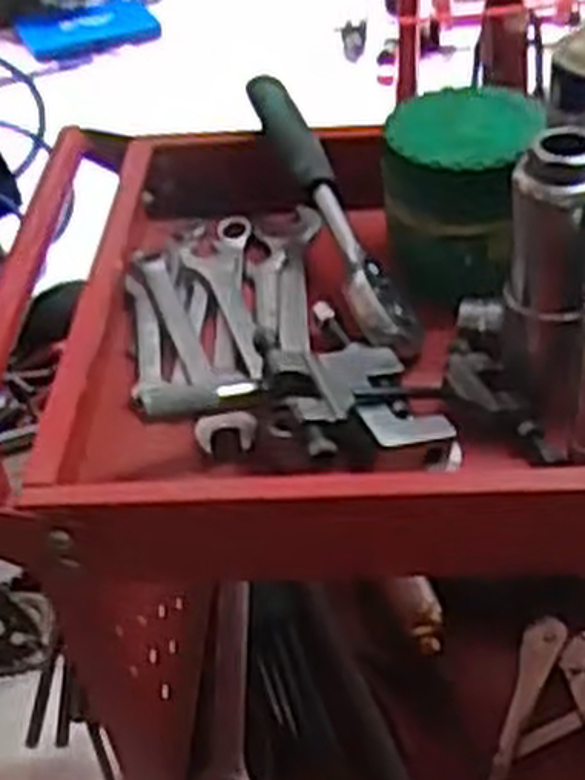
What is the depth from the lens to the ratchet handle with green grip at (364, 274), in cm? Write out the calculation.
Edges: (254, 78), (410, 362)
True size across the view ≈ 19.6 cm
Apparent size = sqrt((410 - 254)^2 + (362 - 78)^2) = 324 px
Focal length ≈ 1180 px
Distance = focal length * true size / apparent size = 1180 * 19.6 / 324 = 71.4 cm
